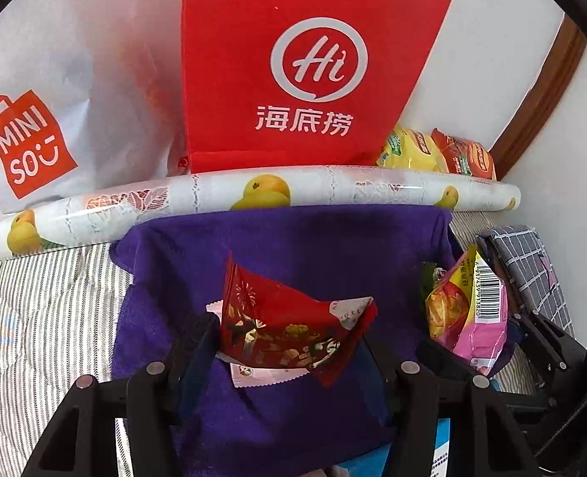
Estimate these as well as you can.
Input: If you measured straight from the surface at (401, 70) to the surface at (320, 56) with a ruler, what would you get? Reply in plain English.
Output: I get 0.085 metres.
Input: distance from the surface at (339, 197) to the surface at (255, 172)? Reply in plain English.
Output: Around 0.083 metres.
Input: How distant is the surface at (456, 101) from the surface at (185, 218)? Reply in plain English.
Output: ~0.492 metres
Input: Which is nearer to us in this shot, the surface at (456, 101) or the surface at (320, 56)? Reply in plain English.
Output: It looks like the surface at (320, 56) is nearer.
